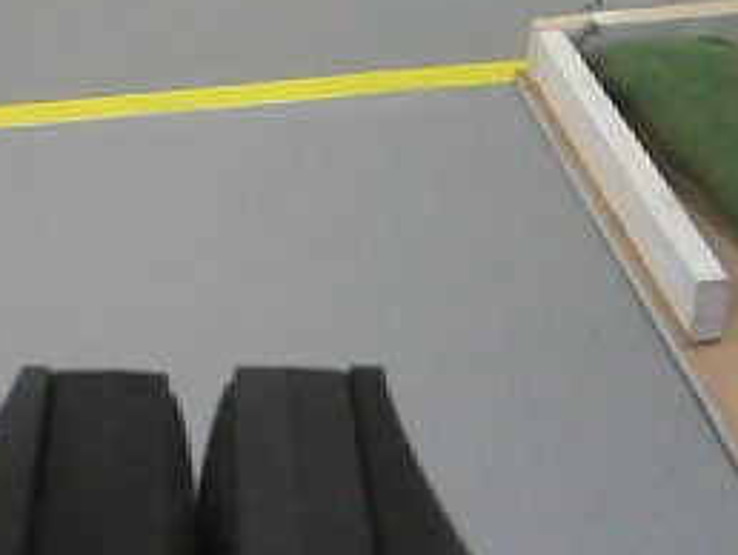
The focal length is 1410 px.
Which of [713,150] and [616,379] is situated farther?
[713,150]

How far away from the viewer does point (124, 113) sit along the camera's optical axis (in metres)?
1.77

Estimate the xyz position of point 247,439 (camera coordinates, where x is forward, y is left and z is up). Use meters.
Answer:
(0.118, 0.010, -0.013)

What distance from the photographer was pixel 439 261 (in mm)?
1553

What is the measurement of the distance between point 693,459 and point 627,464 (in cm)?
6.0

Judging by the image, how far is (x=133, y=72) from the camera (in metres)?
1.85

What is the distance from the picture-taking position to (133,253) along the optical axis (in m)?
1.55

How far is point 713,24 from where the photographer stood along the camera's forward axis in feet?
5.94

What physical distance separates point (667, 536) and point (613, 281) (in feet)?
1.10

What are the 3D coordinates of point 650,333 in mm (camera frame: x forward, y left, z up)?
(1474, -278, -53)

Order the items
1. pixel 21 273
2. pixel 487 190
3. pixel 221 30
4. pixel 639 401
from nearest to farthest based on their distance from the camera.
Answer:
pixel 639 401, pixel 21 273, pixel 487 190, pixel 221 30

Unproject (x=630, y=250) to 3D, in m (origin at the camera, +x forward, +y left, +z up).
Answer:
(1.568, -0.278, 0.032)

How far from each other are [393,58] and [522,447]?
2.340 ft

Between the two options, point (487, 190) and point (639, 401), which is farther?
point (487, 190)

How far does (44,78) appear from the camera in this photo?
1843 millimetres

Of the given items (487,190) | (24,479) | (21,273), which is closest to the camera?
(24,479)

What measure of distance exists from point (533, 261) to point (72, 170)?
0.55 m

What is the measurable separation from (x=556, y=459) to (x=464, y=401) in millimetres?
103

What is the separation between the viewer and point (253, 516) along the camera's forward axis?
0.359 ft

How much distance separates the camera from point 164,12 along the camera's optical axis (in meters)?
1.98

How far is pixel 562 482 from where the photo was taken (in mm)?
1317

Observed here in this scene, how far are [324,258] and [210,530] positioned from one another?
144.0 cm

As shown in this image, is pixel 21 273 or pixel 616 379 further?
pixel 21 273
